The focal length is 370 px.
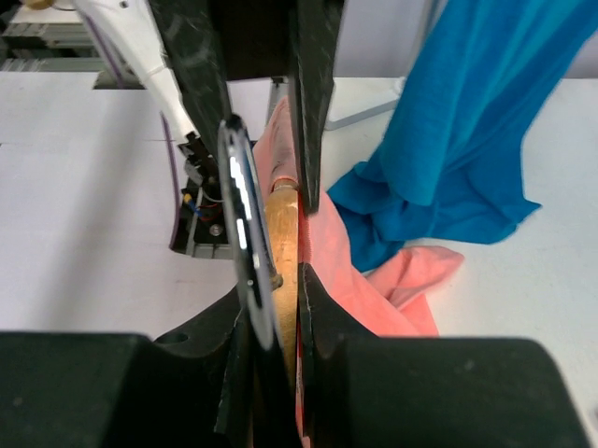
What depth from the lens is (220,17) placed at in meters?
0.15

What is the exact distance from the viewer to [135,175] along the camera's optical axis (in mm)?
634

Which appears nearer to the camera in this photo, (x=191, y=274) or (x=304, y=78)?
(x=304, y=78)

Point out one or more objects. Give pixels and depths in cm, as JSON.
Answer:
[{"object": "metal hook", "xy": [240, 210], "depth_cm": 8.8}]

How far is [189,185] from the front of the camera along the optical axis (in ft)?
1.93

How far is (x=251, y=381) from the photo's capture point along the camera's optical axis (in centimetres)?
9.0

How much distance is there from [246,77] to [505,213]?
0.48 m

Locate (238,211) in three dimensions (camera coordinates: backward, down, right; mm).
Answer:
(-88, -4, -15)

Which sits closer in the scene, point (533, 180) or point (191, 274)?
point (191, 274)

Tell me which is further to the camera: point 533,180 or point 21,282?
point 533,180

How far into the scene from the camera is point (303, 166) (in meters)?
0.15

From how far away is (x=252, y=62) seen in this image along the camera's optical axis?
177 mm

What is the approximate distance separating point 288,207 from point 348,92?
2.052ft

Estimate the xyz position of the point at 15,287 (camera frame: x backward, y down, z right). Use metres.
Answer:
(-0.541, 0.086, -0.424)

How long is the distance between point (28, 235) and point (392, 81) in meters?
0.70

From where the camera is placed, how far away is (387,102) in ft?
2.21

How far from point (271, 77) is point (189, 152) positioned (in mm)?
319

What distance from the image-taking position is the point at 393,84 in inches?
28.11
